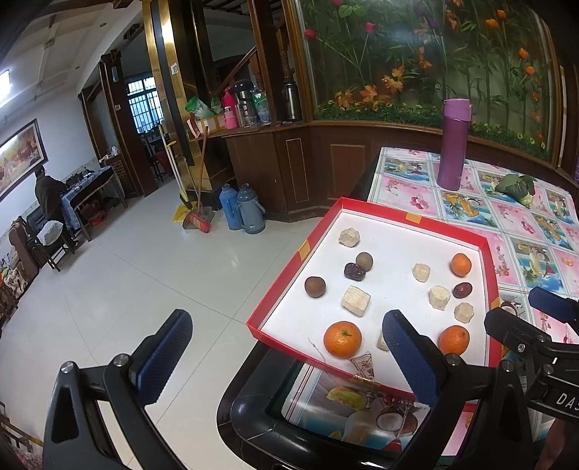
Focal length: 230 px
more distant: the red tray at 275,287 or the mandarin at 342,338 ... The red tray.
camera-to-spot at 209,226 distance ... 1.918 m.
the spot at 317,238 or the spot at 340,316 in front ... The spot at 340,316.
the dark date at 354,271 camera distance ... 0.256 m.
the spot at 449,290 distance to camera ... 0.228 m.
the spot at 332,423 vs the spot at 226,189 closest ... The spot at 332,423.
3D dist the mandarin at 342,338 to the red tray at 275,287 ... 0.093 m.
